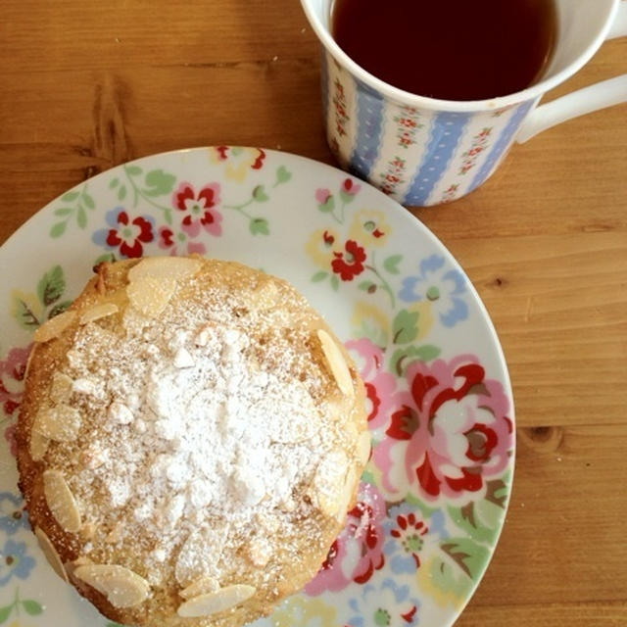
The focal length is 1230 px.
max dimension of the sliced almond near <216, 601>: 2.1 cm
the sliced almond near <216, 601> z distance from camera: 31.6 cm
